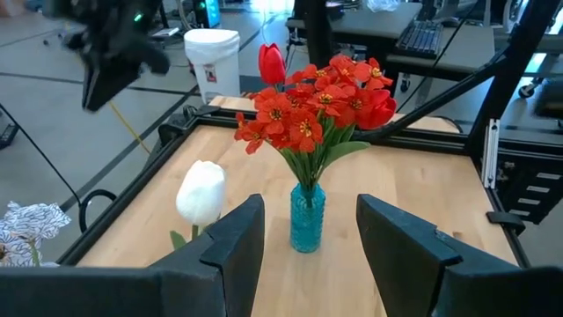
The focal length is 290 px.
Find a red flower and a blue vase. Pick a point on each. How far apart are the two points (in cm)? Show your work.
Red flower: at (270, 58), depth ~ 32.8 cm
Blue vase: at (308, 201), depth ~ 43.3 cm
Gap across the image ~ 18.6 cm
Depth gap = 43.3 - 32.8 = 10.5 cm
Total distance = sqrt(gap across the image**2 + depth gap**2) = sqrt(18.6**2 + 10.5**2) = 21.4 cm
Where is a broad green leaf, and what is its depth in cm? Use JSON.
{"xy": [343, 149], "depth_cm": 33.7}
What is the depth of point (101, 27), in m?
0.340
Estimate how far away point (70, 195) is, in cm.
180.9
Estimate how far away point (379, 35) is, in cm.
109.3
